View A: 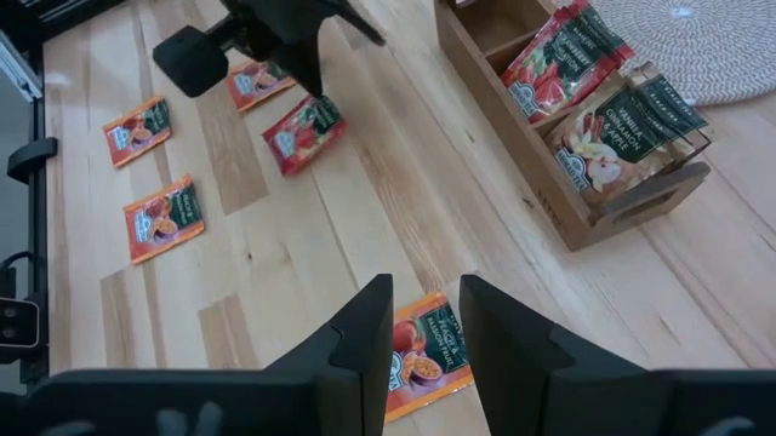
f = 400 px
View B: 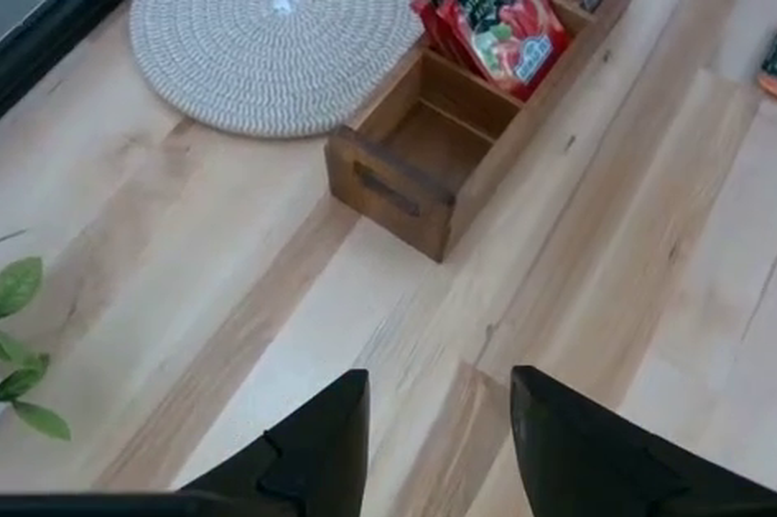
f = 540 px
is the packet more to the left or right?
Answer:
Right.
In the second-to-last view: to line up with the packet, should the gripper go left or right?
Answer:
Left.
